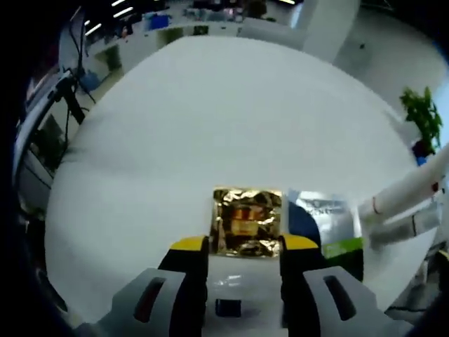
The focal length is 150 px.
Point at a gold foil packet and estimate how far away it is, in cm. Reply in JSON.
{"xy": [245, 228], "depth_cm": 12.4}
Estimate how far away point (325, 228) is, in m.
0.138
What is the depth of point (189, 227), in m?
0.128
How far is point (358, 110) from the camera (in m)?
0.333
